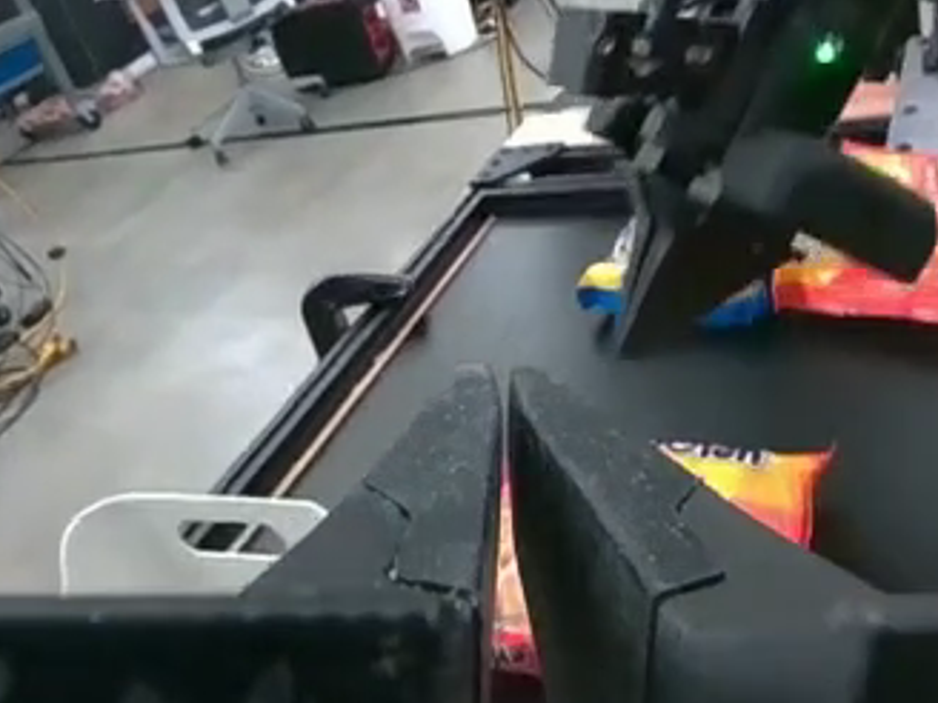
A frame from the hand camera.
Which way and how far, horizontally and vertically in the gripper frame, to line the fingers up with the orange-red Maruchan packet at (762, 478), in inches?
right 4.8 in, down 6.0 in
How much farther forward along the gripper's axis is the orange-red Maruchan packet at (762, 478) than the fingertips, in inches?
about 8.2 in
